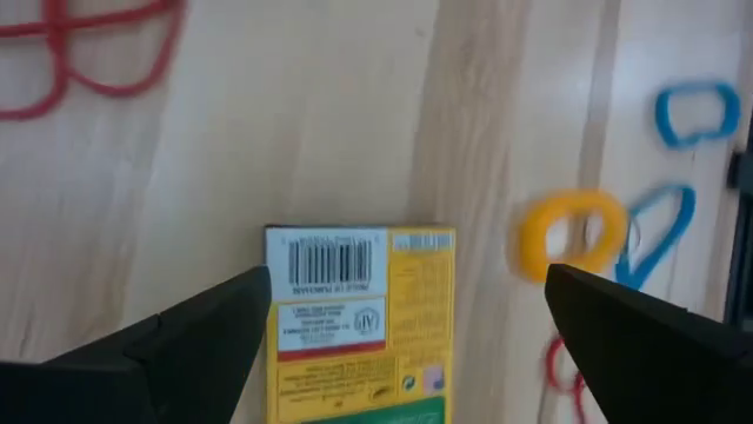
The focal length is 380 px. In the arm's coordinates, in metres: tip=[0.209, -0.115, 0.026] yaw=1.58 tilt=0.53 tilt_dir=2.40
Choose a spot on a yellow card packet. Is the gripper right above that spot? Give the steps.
Yellow card packet: at (352, 330)
Spot straight below the gripper: (379, 272)
Gap right in the picture ≈ -0.010 m
Gap up in the picture ≈ -0.019 m
Picture right, in the arm's axes = (cos(yaw), sin(yaw)) = (cos(1.58), sin(1.58)) = (-0.009, 1.000)
Picture up, in the arm's axes = (-sin(yaw), cos(yaw)) = (-1.000, -0.009)
Move = gap right × picture right + gap up × picture up = -0.010 × (-0.009, 1.000) + (-0.019) × (-1.000, -0.009) = (0.019, -0.010) m
Goal = tip + move = (0.209, -0.115) + (0.019, -0.010) = (0.228, -0.125) m
Length of the move = √(0.019² + (-0.010)²) = 0.021 m
Lined up (within 0.02 m)? 0.021 ≥ 0.02, so no
